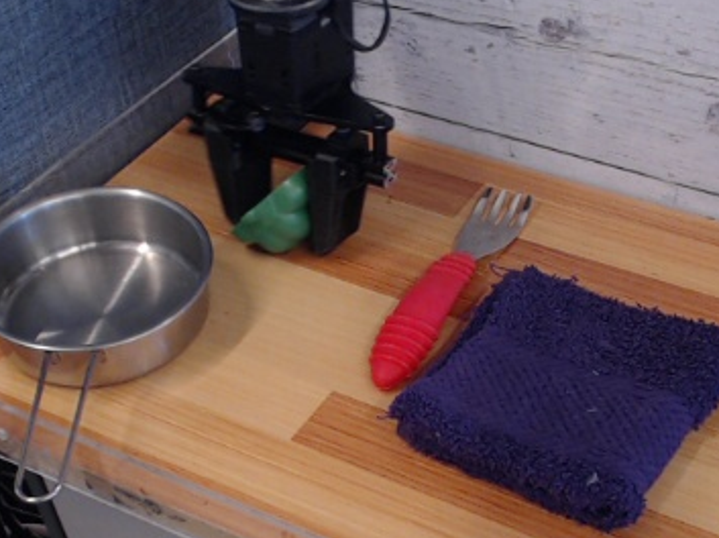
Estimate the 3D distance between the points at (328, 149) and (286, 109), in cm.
2.4
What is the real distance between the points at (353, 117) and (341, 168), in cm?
2.2
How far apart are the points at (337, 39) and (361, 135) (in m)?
0.04
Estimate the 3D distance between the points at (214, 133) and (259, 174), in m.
0.04
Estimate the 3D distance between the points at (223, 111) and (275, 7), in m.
0.07
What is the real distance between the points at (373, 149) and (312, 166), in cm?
2.7
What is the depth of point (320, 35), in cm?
51.3
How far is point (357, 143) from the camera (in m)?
0.53
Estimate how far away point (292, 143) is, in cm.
53.4
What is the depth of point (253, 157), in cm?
56.3
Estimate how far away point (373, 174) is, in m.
0.52
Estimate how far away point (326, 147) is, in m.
0.52
